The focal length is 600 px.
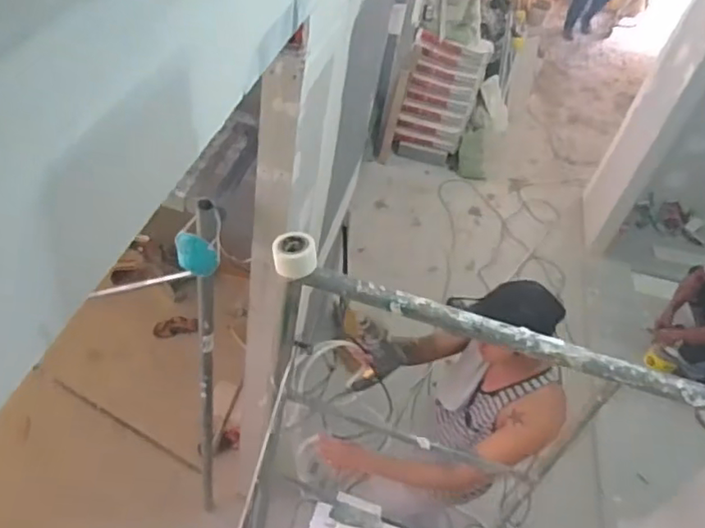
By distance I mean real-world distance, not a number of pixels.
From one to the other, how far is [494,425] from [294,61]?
105.4cm

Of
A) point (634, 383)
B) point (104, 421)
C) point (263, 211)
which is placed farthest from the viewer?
point (104, 421)

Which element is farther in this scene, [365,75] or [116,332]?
[116,332]

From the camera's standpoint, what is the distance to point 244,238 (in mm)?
1657

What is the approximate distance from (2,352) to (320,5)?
0.928 meters

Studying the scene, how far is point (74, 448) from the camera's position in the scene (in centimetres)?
237.4

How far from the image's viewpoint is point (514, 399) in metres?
1.582

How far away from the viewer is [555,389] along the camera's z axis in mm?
1586

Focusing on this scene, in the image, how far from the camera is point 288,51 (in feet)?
3.698

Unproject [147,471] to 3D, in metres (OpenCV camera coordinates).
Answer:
(-0.873, 0.874, 2.471)

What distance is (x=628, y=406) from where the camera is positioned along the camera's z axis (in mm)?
2672

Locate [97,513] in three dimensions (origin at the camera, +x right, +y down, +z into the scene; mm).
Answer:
(-1053, 1025, 2384)

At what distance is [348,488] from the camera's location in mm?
2473

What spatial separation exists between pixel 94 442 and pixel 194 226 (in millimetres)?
1518

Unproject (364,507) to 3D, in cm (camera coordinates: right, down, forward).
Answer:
(2.6, 64.5, 160.9)

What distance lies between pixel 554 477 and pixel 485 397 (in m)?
0.964

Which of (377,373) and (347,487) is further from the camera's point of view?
(347,487)

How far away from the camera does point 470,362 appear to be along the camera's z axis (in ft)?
5.511

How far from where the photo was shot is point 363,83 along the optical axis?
2.115 m

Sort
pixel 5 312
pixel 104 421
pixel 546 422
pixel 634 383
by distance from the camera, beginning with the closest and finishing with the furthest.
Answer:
pixel 5 312, pixel 634 383, pixel 546 422, pixel 104 421

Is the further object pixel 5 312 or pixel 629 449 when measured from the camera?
pixel 629 449

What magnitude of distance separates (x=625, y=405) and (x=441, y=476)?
1375 millimetres

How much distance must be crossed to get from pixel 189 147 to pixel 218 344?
2276 millimetres
